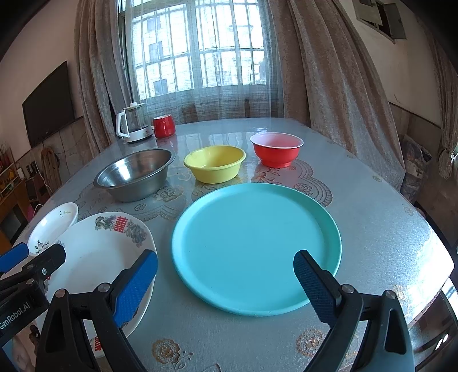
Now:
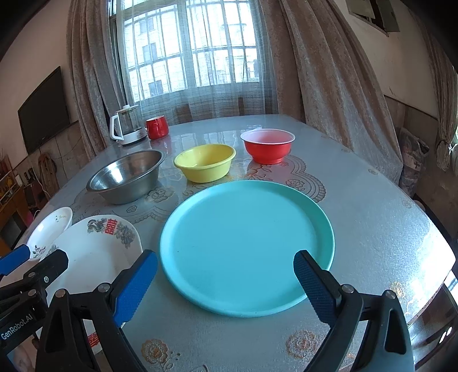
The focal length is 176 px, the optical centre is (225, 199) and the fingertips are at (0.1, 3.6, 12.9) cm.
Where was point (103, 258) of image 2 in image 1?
[112, 256]
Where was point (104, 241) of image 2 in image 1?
[113, 238]
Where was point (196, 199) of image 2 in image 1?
[207, 200]
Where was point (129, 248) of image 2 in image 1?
[141, 247]
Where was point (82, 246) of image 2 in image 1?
[89, 243]
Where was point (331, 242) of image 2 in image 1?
[338, 246]
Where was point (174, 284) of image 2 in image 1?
[187, 283]
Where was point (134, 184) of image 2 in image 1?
[143, 183]
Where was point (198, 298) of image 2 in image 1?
[210, 297]
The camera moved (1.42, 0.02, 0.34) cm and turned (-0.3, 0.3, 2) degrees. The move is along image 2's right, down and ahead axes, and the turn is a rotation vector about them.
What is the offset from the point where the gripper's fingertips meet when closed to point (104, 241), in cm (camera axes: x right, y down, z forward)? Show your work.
In image 1: (113, 238)
Lens distortion: too large to triangulate
Depth by eye ≈ 18.7 cm
Right of the camera ≈ -15.9 cm
Down from the camera ≈ 5.5 cm
From the fingertips = (right, down, depth) - fingertips = (-15.9, 5.5, 18.7) - (0.1, 3.6, 12.9) = (-16.0, 1.9, 5.8) cm
Is that point where the fingertips would close? no
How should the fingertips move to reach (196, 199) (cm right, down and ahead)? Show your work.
In image 1: (207, 200)
Lens distortion: small
With the camera's turn undone = (207, 200) rotated by (0.3, -0.3, -2) degrees = (206, 200)
Parallax in x = 206 - 196 = 10 px
Pixels from centre = 206 - 225 = -19 px
Depth = (focal length × move right - pixels from centre × move ahead) / parallax = (176 × 1.42 - (-19) × 0.34) / 10 = (249.92 - (-6.46)) / 10 = 256.38 / 10 = 25.6 cm
Right of the camera = (x - centre x) × depth / focal length = (196 - 225) × 25.6 / 176 = -4.2 cm
Down from the camera = (y - centre y) × depth / focal length = (199 - 199) × 25.6 / 176 = 0.0 cm
From the fingertips = (right, down, depth) - fingertips = (-4.2, 0.0, 25.6) - (0.1, 3.6, 12.9) = (-4.3, -3.6, 12.7) cm
Is that point where the fingertips would close? no
